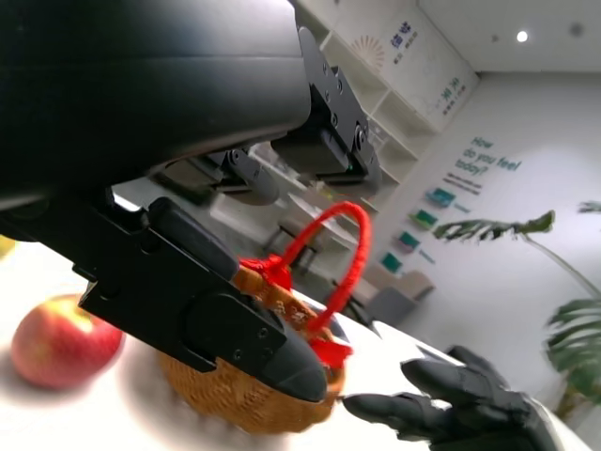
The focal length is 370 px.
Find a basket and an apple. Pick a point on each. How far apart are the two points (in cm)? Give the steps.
Basket: pixel (252, 407), depth ≈ 29.3 cm
Apple: pixel (55, 341), depth ≈ 24.4 cm
Difference across the image ≈ 14.0 cm
Depth difference = 29.3 - 24.4 = 4.9 cm
Total distance = sqrt(difference across the image^2 + depth difference^2) = sqrt(14.0^2 + 4.9^2) = 14.8 cm
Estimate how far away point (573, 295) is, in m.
2.39
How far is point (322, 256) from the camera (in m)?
4.11
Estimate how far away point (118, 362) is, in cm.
32.1
